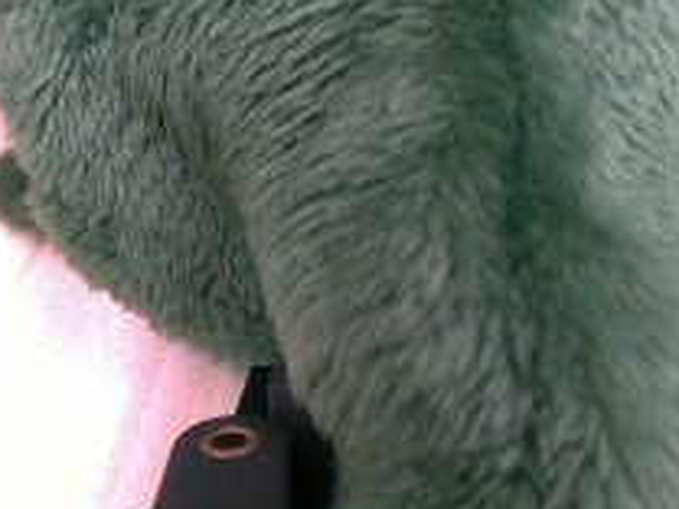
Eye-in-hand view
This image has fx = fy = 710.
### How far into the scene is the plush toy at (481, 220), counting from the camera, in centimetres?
About 6.7 centimetres

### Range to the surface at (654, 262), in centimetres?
About 6.7 centimetres

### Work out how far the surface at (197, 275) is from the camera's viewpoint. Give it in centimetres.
About 8.9 centimetres

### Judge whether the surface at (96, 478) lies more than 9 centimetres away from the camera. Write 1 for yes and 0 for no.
1

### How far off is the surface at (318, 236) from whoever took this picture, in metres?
About 0.072 metres

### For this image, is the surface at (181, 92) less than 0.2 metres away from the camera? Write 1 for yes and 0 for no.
1

